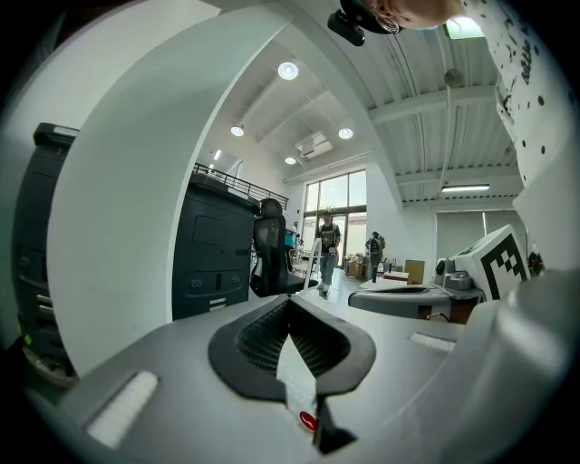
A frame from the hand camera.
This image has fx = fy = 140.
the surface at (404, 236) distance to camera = 143 inches.
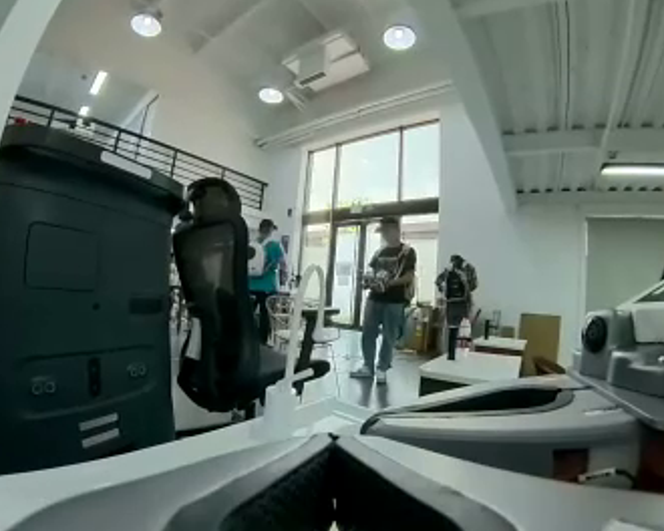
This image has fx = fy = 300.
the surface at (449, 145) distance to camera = 196 inches.
